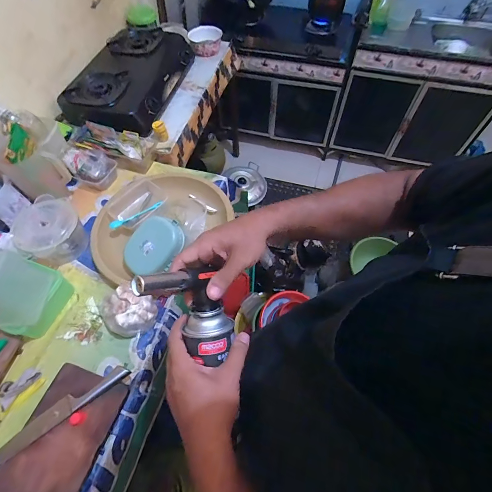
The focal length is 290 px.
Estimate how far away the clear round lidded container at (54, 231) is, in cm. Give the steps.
Endpoints: (30, 205), (72, 261)
True size ≈ 20.6 cm
Size in pixels = √((72 − 30)² + (261 − 205)²) = 70 px
Distance from the camera = focal length × true size ÷ size in pixels = 290 × 20.6 ÷ 70 = 85.3 cm
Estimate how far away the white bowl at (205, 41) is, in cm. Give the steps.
Endpoints: (187, 35), (222, 35)
True size ≈ 16.9 cm
Size in pixels = 222 − 187 = 35 px
Distance from the camera = focal length × true size ÷ size in pixels = 290 × 16.9 ÷ 35 = 140.0 cm
